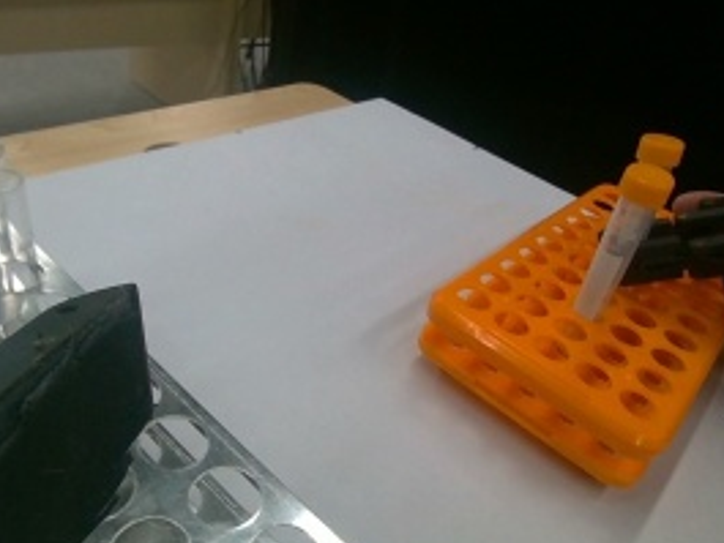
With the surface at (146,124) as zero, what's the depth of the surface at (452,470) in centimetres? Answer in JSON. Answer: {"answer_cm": -26.7}
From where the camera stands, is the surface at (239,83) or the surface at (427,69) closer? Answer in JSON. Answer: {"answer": "surface at (427,69)"}
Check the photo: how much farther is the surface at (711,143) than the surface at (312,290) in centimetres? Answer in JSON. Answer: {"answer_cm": 61.9}
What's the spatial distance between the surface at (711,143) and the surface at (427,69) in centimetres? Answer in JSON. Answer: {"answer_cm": 62.8}
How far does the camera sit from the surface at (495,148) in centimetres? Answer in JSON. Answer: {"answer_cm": 128.2}
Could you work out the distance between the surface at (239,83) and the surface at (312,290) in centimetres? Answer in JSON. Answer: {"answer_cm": 167.7}
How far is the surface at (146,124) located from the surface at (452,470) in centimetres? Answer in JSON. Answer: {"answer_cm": 41.9}
